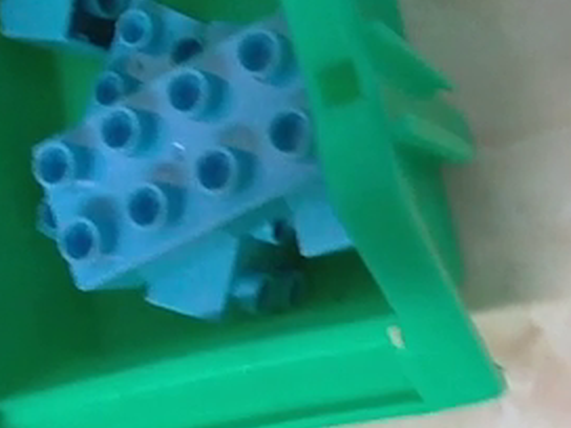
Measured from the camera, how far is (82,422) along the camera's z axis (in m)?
0.186

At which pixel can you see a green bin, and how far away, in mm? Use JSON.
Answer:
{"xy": [318, 1], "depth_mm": 123}

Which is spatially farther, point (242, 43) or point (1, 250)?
point (1, 250)

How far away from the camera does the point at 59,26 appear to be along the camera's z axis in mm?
201

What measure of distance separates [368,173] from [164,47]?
0.097 metres

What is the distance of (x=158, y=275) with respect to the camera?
18.3 centimetres

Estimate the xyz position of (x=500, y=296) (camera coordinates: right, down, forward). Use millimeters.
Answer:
(50, 19, 187)

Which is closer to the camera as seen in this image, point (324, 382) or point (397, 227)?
point (397, 227)

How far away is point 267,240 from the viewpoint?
7.13 inches

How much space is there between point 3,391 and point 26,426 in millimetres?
11

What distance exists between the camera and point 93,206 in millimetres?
170

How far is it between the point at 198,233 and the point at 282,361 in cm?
2.9

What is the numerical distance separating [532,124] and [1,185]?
12.8 centimetres

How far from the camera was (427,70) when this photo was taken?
6.65 inches

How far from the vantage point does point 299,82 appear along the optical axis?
0.497 ft

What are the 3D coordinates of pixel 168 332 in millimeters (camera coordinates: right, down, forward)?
(-29, 30, 217)

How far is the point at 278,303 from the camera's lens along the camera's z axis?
185mm

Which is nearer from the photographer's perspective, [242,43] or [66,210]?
[242,43]
